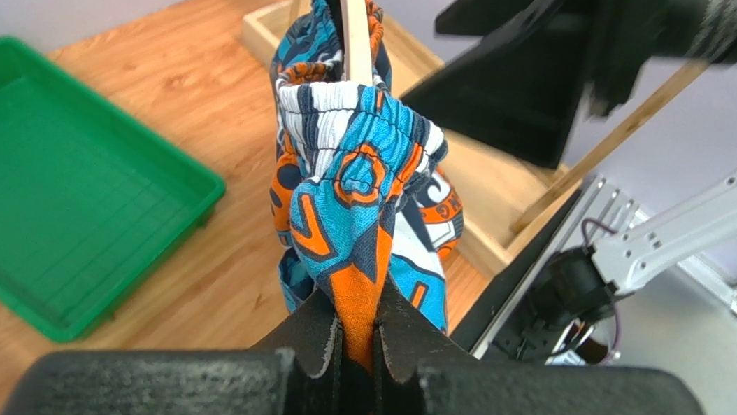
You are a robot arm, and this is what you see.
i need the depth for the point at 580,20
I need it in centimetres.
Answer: 15.8 cm
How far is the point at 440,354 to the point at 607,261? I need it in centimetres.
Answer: 50.4 cm
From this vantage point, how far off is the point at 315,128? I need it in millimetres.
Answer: 108 mm
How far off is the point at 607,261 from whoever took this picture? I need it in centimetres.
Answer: 50.9 cm
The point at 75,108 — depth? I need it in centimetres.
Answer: 60.7 cm
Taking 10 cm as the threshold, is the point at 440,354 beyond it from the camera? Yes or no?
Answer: no
